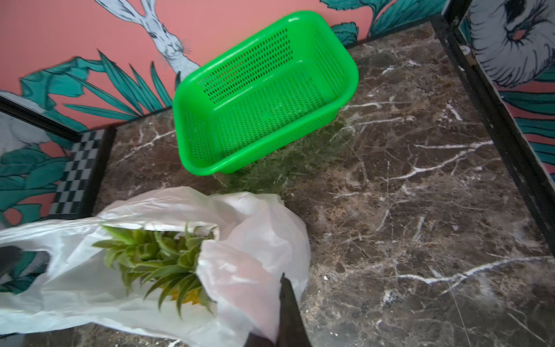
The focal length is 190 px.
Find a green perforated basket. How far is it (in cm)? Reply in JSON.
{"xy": [276, 87], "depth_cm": 51.0}
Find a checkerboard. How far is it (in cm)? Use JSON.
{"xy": [78, 170], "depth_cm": 59.9}
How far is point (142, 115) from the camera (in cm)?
66.6
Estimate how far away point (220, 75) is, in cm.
49.0
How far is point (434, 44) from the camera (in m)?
0.43
